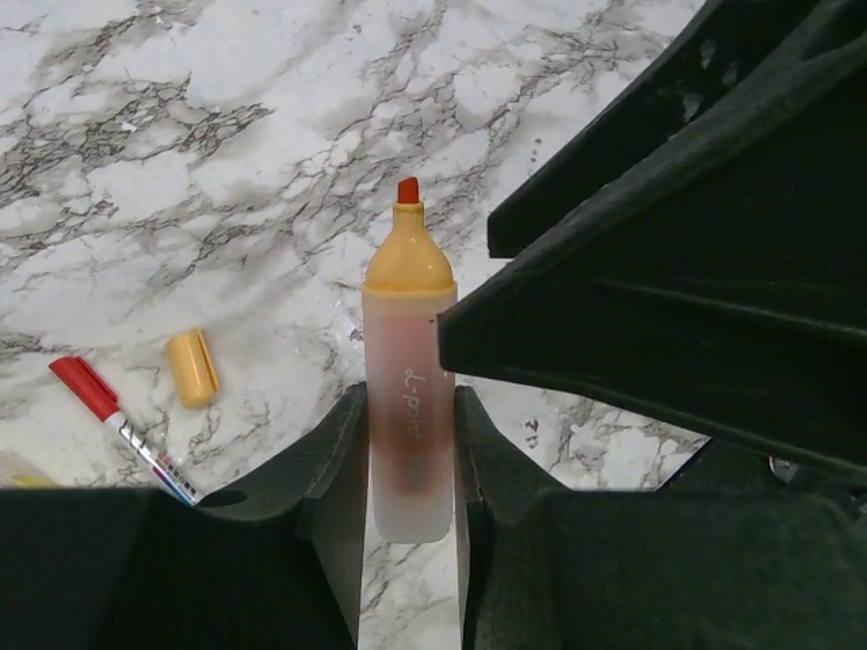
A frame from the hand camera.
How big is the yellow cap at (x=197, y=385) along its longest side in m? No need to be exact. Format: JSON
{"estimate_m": 0.04}
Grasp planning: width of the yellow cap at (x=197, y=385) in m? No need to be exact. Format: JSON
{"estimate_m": 0.02}
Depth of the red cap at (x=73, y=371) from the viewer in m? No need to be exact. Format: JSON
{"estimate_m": 0.28}
